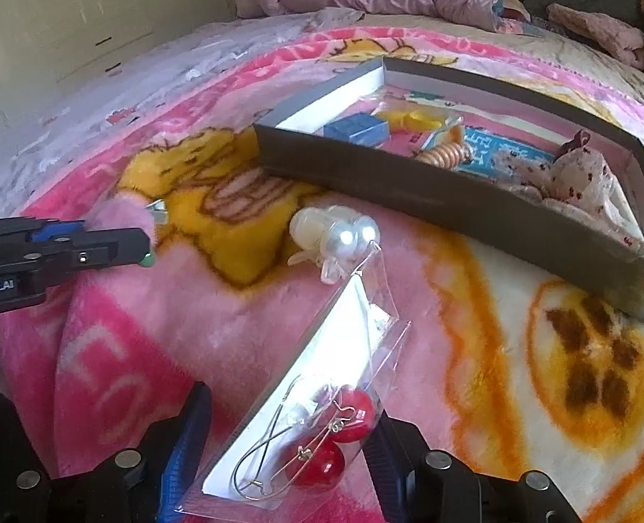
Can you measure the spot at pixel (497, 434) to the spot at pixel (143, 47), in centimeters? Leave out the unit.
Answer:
264.2
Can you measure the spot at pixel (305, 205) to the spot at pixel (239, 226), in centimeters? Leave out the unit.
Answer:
4.4
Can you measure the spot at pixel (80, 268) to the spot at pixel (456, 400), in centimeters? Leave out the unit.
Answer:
17.6
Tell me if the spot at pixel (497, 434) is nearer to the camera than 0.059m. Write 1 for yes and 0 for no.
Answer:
0
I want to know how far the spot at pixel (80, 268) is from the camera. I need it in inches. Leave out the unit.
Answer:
5.2
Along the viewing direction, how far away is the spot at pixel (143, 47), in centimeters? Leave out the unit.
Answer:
185.0
